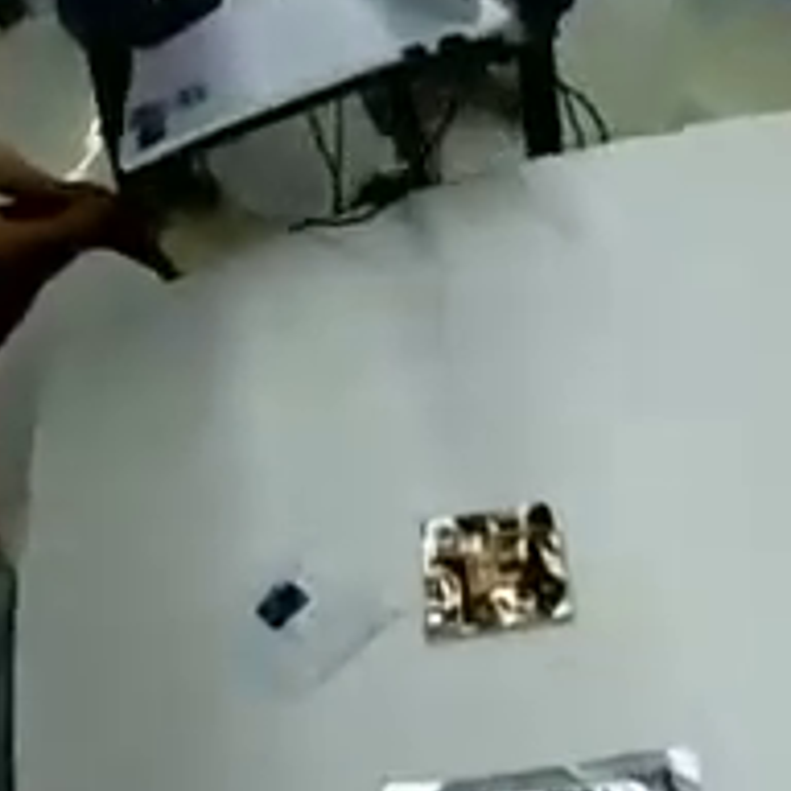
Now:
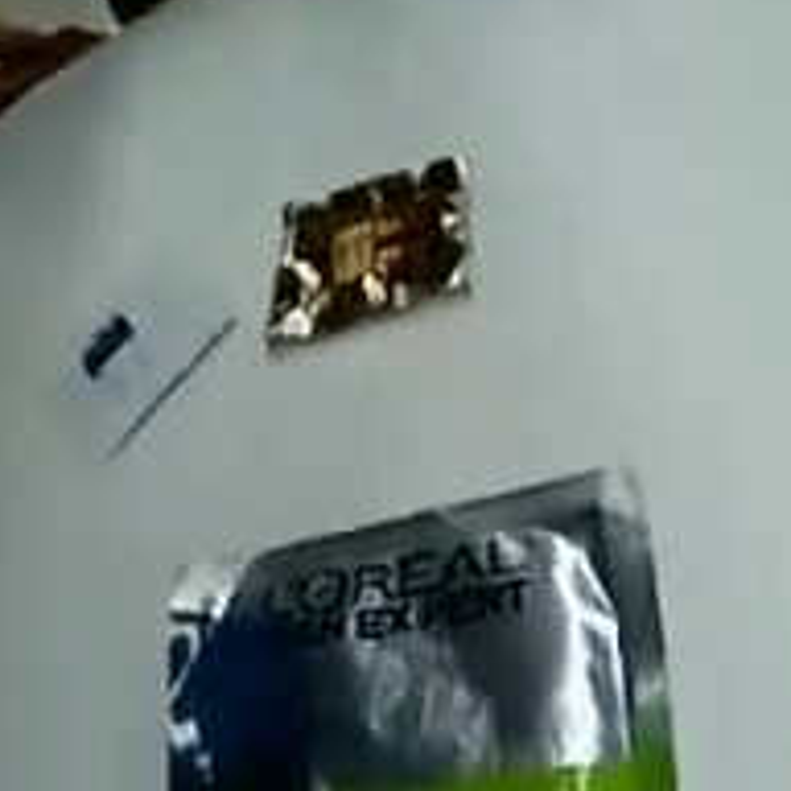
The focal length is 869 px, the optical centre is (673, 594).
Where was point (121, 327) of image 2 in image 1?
[294, 592]
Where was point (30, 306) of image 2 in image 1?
[177, 540]
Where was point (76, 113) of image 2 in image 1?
[193, 358]
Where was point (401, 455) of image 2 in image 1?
[538, 728]
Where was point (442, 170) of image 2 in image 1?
[540, 514]
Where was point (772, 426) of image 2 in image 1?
[767, 725]
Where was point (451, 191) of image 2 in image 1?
[549, 533]
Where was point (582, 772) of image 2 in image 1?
out of view
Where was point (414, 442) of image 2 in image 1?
[546, 720]
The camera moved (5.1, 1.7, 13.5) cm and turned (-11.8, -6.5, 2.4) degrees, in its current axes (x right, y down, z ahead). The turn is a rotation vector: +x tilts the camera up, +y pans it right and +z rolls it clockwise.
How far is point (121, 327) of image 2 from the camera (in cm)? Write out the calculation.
Match in image 1: (294, 592)
Lens distortion: too large to triangulate
Depth by eye ≈ 23.4 cm
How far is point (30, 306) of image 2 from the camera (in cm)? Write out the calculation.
Match in image 1: (177, 540)
Lens distortion: too large to triangulate
Depth by eye ≈ 25.6 cm
